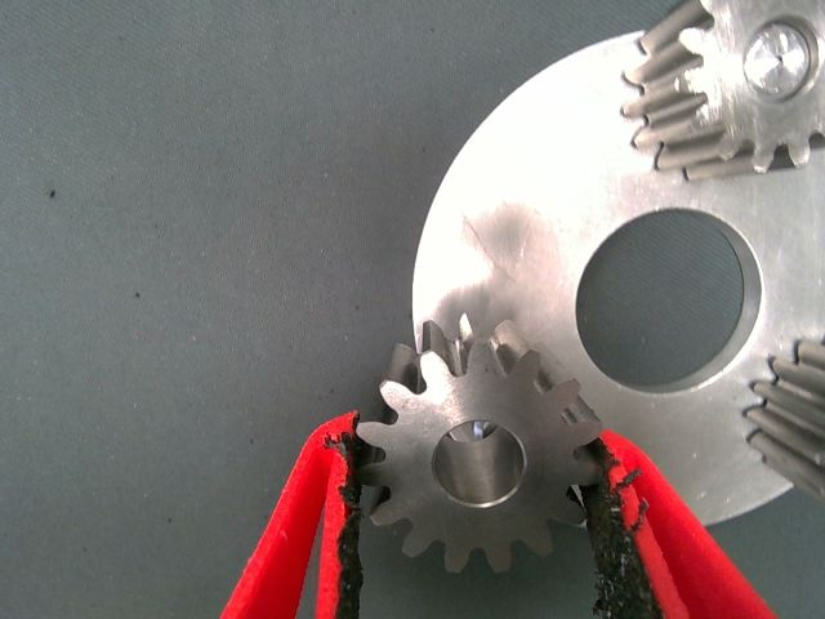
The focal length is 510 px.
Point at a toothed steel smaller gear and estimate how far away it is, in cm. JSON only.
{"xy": [482, 464], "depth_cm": 9.3}
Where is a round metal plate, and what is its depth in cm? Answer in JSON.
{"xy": [548, 177], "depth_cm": 13.0}
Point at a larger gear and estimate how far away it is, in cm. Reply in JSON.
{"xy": [731, 80], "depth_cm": 10.1}
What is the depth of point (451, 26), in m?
0.130
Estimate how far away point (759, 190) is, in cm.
13.2
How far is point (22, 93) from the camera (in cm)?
12.9
